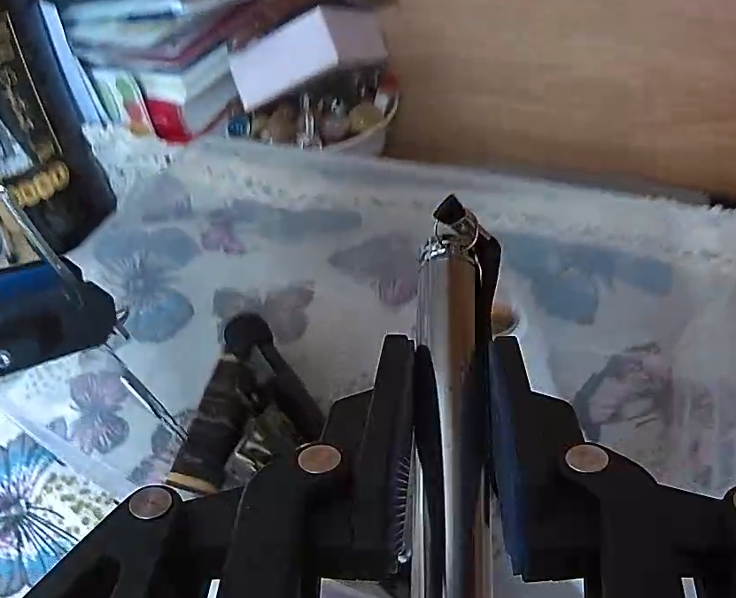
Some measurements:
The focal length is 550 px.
Q: Quick one: the spot at pixel (137, 577) nearer the lens than the spot at pixel (50, 562)? (Y/N)
A: Y
Q: Estimate the camera's range to the spot at pixel (455, 303).
A: 12.0 centimeters
Q: Work out whether the shiny metal cylinder @ (451, 433) or the spot at pixel (664, 442) is the more distant one.
A: the spot at pixel (664, 442)
Q: For this image, determine the depth of the spot at pixel (543, 450).
A: 8.4 centimeters
Q: For the spot at pixel (358, 241) and the spot at pixel (405, 96), whose distance to the camera is larger?
A: the spot at pixel (405, 96)
Q: How much distance lies between the shiny metal cylinder @ (451, 433) and the spot at pixel (358, 241), point to point?
A: 19.7 centimeters
